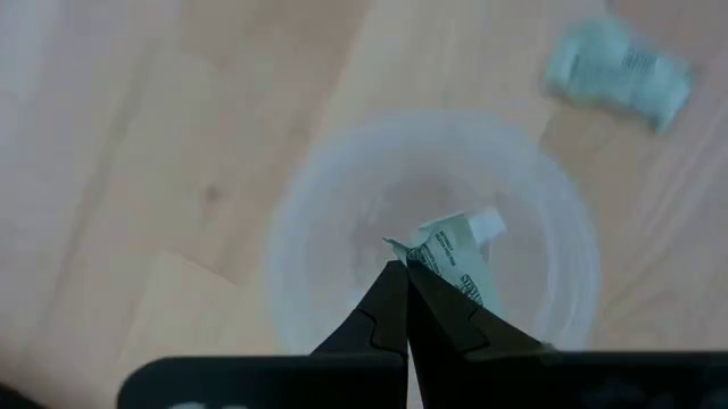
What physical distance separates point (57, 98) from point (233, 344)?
6.01 inches

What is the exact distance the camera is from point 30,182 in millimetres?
189

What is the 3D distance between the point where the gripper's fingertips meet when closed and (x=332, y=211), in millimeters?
70

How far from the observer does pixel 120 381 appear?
0.629 ft

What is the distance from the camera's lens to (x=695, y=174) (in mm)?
154

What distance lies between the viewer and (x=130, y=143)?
181mm

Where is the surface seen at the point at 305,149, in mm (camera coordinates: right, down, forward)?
(-29, -27, 172)

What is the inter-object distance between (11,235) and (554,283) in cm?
27.3

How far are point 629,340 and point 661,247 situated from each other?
0.044 metres

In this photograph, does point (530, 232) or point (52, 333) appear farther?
point (52, 333)

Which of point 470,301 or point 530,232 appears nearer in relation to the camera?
point 470,301

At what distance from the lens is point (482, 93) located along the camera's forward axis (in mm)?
161

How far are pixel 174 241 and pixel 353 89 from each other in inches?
4.53

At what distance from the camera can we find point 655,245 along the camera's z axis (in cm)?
15.8

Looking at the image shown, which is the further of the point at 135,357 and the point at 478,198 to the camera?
the point at 135,357

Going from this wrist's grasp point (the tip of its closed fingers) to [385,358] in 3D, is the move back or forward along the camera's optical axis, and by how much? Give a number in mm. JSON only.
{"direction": "back", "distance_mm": 74}

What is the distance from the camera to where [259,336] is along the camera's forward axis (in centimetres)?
18.1

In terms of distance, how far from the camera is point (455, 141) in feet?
0.539

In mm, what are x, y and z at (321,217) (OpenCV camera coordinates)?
(-21, 4, 173)

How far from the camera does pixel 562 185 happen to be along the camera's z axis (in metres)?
0.161

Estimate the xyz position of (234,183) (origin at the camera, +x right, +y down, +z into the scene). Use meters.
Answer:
(-0.063, -0.012, 0.177)

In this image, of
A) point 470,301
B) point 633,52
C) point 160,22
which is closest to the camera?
point 470,301

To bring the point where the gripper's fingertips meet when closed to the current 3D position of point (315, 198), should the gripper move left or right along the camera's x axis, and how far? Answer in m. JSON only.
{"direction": "left", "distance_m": 0.034}

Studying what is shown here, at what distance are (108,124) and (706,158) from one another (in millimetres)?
274

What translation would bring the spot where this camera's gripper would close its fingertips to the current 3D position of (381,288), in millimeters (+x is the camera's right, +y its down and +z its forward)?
(-7, -1, -24)

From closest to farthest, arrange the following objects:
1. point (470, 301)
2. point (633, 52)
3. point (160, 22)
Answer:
point (470, 301) → point (633, 52) → point (160, 22)

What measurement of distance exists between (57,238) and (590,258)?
261 millimetres
